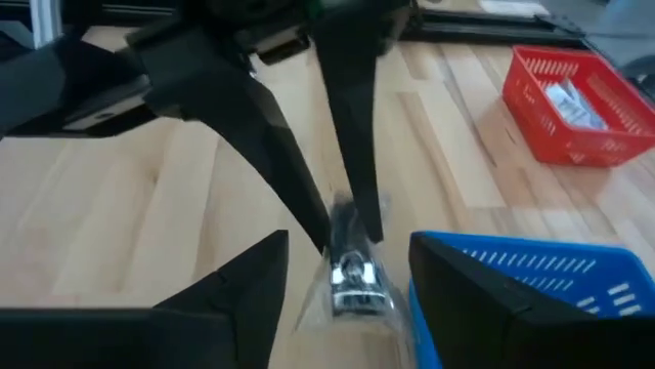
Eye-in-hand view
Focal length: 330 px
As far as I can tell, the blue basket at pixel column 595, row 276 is 9.2 inches from the camera.
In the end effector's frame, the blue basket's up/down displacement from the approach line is 3.4 inches down.
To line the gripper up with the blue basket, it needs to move 7.1 inches to the right.
